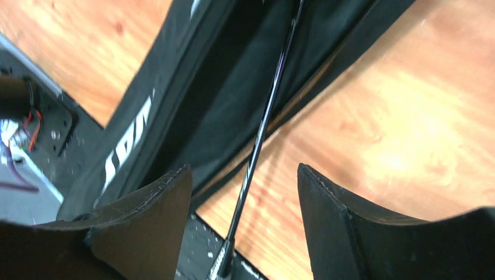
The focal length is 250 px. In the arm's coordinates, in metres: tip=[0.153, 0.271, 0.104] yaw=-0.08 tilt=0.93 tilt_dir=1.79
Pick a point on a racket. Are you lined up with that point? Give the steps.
Racket: at (263, 128)
Spot straight below the gripper: (275, 156)
Gap right in the picture ≈ -0.004 m
Gap up in the picture ≈ 0.026 m
Picture right, in the arm's axes = (cos(yaw), sin(yaw)) = (cos(-0.08), sin(-0.08)) = (0.997, -0.080)
Picture up, in the arm's axes = (-sin(yaw), cos(yaw)) = (0.080, 0.997)
Move = gap right × picture right + gap up × picture up = -0.004 × (0.997, -0.080) + 0.026 × (0.080, 0.997) = (-0.002, 0.026) m
Goal = tip + move = (0.153, 0.271) + (-0.002, 0.026) = (0.151, 0.297) m
Distance to move = √((-0.002)² + 0.026²) = 0.026 m
Lined up (within 0.02 m)? 0.026 ≥ 0.02, so no
